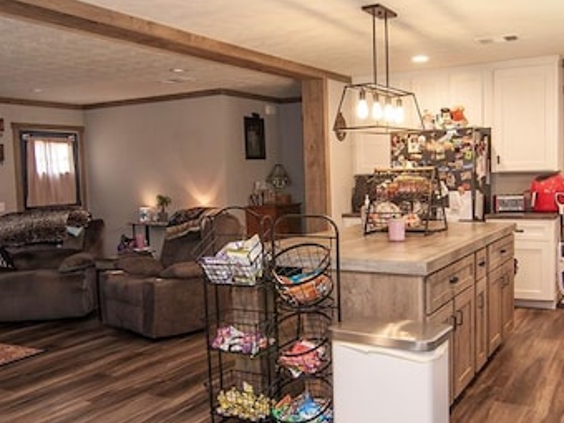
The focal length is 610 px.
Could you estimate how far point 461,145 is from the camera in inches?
238

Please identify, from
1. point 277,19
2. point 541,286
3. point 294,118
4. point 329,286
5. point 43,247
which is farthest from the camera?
point 294,118

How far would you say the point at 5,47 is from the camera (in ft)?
16.4

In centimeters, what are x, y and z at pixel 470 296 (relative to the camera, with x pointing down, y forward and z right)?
(50, 355, 111)

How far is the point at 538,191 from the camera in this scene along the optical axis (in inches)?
224

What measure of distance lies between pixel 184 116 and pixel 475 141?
3.88 m

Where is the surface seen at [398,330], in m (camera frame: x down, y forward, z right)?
(0.50, 2.53, 0.49)

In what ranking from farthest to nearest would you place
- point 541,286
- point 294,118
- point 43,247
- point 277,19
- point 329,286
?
point 294,118
point 43,247
point 541,286
point 277,19
point 329,286

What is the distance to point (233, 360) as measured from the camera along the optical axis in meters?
3.95

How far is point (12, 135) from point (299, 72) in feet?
13.7

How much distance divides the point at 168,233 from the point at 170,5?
99.9 inches

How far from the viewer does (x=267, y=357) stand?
322 centimetres

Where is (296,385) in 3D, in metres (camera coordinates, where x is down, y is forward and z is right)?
(0.96, 3.37, 0.08)

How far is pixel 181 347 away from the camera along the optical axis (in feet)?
16.2

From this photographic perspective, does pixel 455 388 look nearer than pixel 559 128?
Yes

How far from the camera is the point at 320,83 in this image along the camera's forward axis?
6406 millimetres

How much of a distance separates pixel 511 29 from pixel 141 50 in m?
2.98

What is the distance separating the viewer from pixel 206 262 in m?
3.03

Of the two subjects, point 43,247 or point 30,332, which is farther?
point 43,247

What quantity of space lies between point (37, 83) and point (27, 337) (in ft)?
9.55

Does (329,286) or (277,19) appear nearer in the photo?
(329,286)

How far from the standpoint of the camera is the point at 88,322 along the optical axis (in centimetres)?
595

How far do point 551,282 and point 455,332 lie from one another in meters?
2.59
